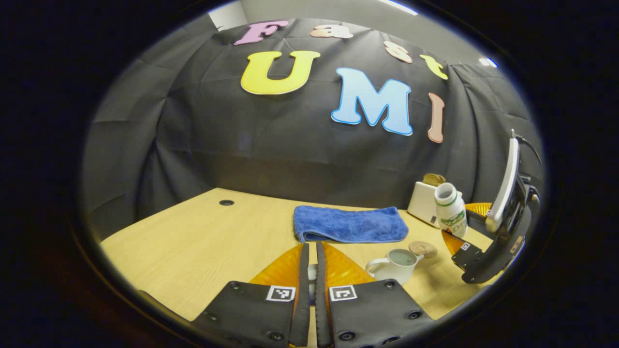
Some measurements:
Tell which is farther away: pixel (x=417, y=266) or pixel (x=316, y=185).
Pixel (x=316, y=185)
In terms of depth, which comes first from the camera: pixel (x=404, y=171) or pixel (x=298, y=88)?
Pixel (x=298, y=88)
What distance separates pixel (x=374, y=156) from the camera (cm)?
65.5 cm
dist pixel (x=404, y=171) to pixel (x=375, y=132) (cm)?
25.6 cm
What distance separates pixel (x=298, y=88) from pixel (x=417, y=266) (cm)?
80.2 cm
